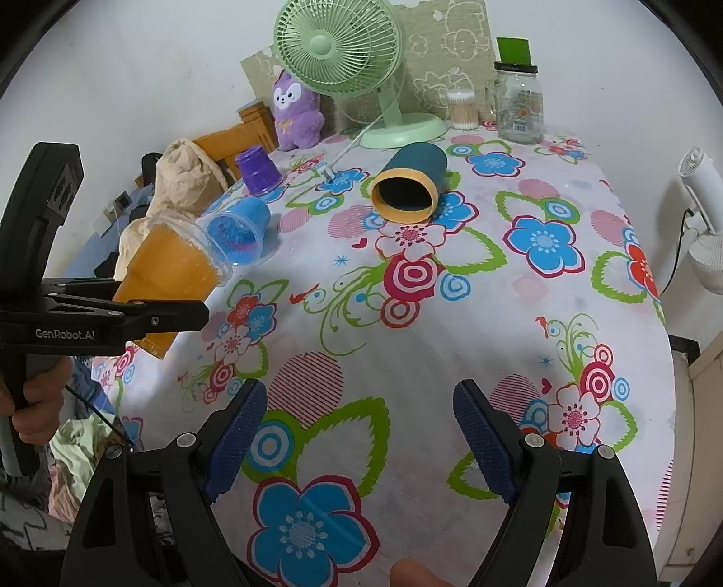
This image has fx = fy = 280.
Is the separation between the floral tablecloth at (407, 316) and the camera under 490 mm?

yes

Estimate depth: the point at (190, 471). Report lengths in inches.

around 2.2 in

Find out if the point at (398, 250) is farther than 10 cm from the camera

yes

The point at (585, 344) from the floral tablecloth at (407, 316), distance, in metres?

around 0.137 m

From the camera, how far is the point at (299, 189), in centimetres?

around 40.3 cm

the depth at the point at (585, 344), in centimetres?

around 14.6 cm

